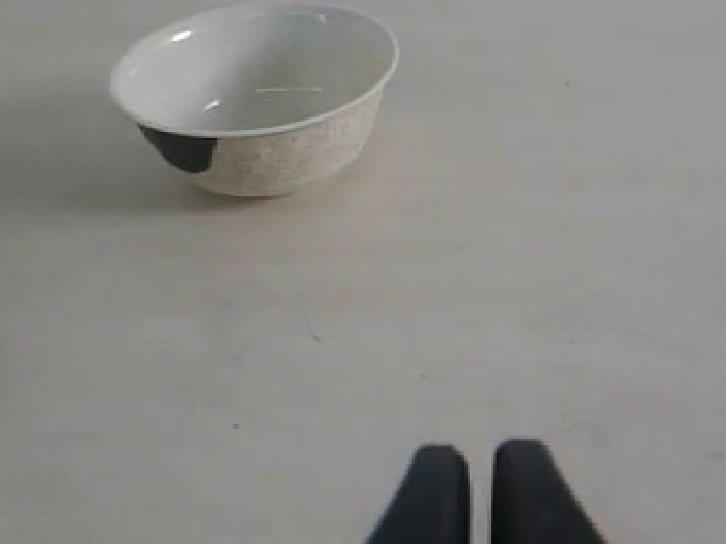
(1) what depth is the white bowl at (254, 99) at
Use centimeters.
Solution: 50.3 cm
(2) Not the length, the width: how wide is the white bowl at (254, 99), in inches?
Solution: 4.4 in
